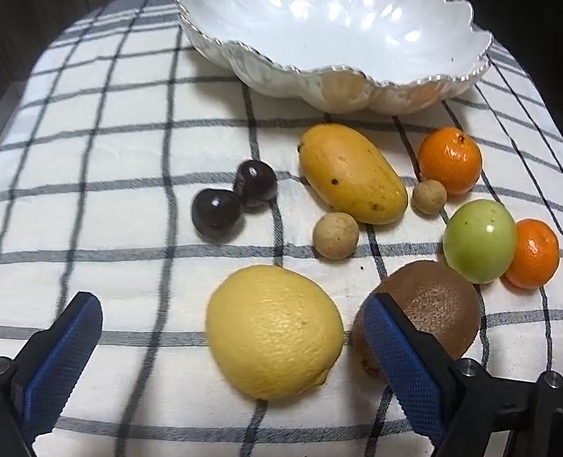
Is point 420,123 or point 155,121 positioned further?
point 420,123

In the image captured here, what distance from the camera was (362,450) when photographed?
0.143 metres

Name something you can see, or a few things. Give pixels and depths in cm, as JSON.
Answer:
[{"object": "yellow lemon", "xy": [274, 331], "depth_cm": 12.3}, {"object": "checked cloth", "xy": [101, 167], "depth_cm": 21.4}, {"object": "brown kiwi", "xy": [433, 310], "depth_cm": 13.4}, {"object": "green apple", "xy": [480, 240], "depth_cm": 16.7}, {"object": "white scalloped bowl", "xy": [449, 83], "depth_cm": 19.0}, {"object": "mango", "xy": [351, 173], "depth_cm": 18.9}]

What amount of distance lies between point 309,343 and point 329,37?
0.296 meters

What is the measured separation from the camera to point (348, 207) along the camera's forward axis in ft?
0.632

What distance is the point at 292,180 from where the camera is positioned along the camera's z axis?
221 millimetres

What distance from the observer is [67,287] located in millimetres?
170

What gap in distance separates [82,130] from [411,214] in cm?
25.1

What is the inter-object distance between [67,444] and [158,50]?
33.3 cm

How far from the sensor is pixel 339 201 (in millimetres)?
193

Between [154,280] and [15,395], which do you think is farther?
[154,280]

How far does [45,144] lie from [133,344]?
0.585 ft

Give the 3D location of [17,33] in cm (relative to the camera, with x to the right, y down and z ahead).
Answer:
(-76.2, -57.1, 67.0)

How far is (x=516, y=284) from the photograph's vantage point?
0.185m

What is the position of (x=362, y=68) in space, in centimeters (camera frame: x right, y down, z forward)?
(7.7, -14.1, 28.1)

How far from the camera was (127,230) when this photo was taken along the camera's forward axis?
0.634 ft

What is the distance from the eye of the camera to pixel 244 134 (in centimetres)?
24.0

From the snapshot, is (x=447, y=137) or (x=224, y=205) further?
(x=447, y=137)
